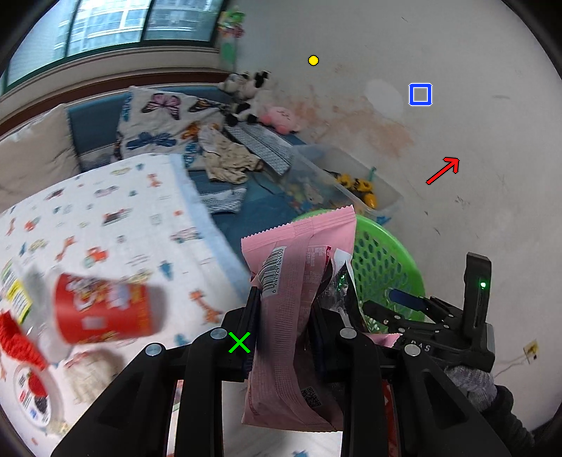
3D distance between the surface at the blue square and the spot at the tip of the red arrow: 296 millimetres.
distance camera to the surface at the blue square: 571 millimetres.
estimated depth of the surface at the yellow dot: 836 millimetres.
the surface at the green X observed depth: 73 millimetres.
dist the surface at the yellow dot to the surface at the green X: 1251 millimetres.
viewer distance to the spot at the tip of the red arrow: 575 millimetres.
